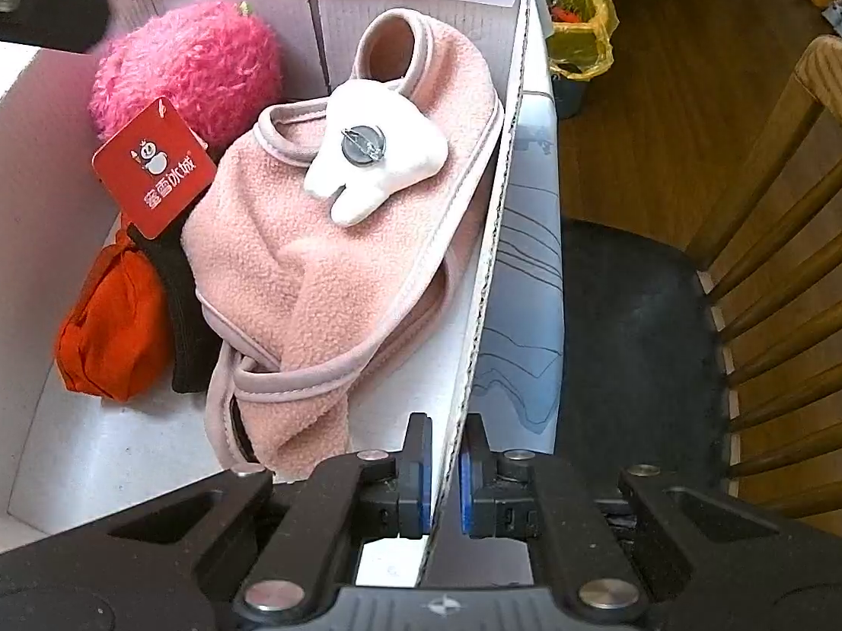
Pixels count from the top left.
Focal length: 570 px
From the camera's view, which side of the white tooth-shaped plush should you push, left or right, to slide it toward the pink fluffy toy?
right
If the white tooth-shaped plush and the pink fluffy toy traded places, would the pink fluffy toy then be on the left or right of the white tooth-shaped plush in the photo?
right
